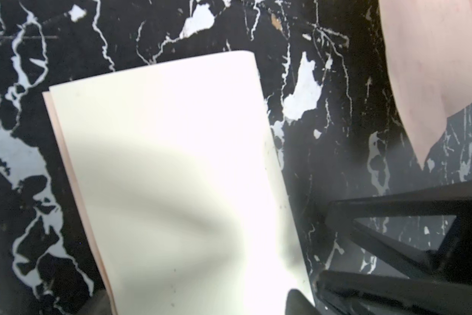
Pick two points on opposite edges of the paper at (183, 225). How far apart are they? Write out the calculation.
Actual span ≈ 10.4 cm
Edges: (91, 248), (287, 200)
Span in pixels = √((287 − 91)² + (248 − 200)²) = 202 px
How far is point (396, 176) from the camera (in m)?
0.19
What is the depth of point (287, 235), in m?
0.14
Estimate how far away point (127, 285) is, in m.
0.11
